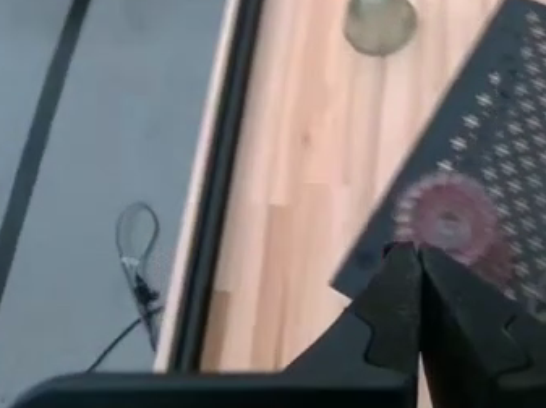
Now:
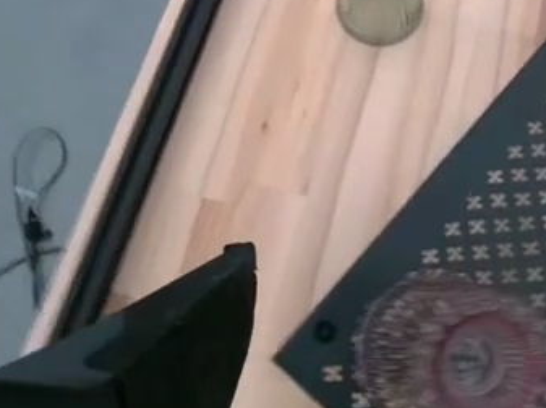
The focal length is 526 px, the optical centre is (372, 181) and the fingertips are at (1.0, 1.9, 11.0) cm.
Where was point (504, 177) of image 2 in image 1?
[478, 119]
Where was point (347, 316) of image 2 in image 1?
[378, 244]
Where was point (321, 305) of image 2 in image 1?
[359, 240]
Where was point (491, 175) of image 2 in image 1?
[467, 120]
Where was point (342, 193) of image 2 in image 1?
[378, 178]
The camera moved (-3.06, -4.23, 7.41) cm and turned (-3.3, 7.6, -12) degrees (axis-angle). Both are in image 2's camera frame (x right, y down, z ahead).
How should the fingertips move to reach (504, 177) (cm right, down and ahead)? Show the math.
Match in image 1: (478, 119)
Lens distortion: small
Corrected for the turn = (478, 119) rotated by (3.3, -7.6, 12) degrees = (421, 106)
Shift in x = 421 - 504 = -83 px
Pixels from centre = 421 - 372 = 49 px
Depth = (focal length * move right - pixels from centre * move ahead) / shift = (526 * (-3.06) - 49 * 7.41) / (-83) = (-1609.56 - 363.09) / (-83) = -1972.65 / (-83) = 23.8 cm
Right of the camera = (x - centre x) * depth / focal length = (504 - 372) * 23.8 / 526 = 6.0 cm
Down from the camera = (y - centre y) * depth / focal length = (177 - 181) * 23.8 / 526 = -0.2 cm
From the fingertips = (right, down, depth) - fingertips = (6.0, -0.2, 23.8) - (1.0, 1.9, 11.0) = (5.0, -2.1, 12.8) cm
Between the fingers? no
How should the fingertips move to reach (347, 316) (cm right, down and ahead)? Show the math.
Match in image 1: (378, 244)
Lens distortion: small
Corrected for the turn = (378, 244) rotated by (3.3, -7.6, 12) degrees = (298, 207)
Shift in y = 207 - 316 = -109 px
Pixels from centre = 207 - 181 = 26 px
Depth = (focal length * move down - pixels from centre * move ahead) / shift = (526 * (-4.23) - 26 * 7.41) / (-109) = (-2224.98 - 192.66) / (-109) = -2417.64 / (-109) = 22.2 cm
Right of the camera = (x - centre x) * depth / focal length = (347 - 372) * 22.2 / 526 = -1.1 cm
Down from the camera = (y - centre y) * depth / focal length = (316 - 181) * 22.2 / 526 = 5.7 cm
From the fingertips = (right, down, depth) - fingertips = (-1.1, 5.7, 22.2) - (1.0, 1.9, 11.0) = (-2.1, 3.8, 11.2) cm
Between the fingers? no
